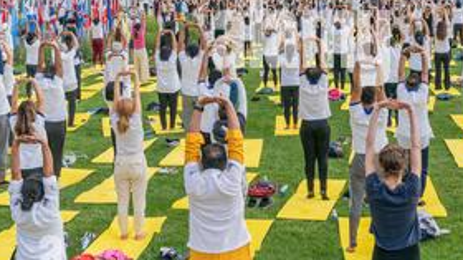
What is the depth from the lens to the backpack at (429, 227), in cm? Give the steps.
Edges: (422, 210), (422, 241)
Real size across the view ≈ 32.1 cm
Size in the image = 241 − 210 = 31 px
Focal length ≈ 740 px
Distance = focal length × real size / size in the image = 740 × 32.1 / 31 = 766.3 cm
